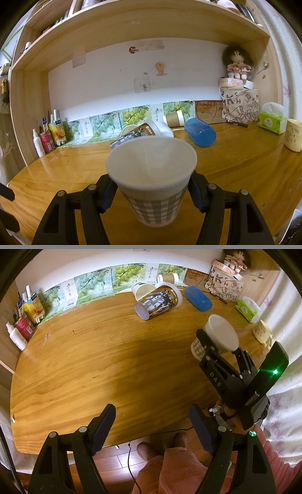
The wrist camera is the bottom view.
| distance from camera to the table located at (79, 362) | 213 mm |
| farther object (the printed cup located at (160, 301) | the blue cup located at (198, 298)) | the blue cup |
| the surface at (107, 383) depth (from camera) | 201 mm |
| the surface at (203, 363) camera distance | 140 mm |
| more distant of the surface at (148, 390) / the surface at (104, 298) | the surface at (104, 298) |
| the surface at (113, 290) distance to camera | 351 mm |
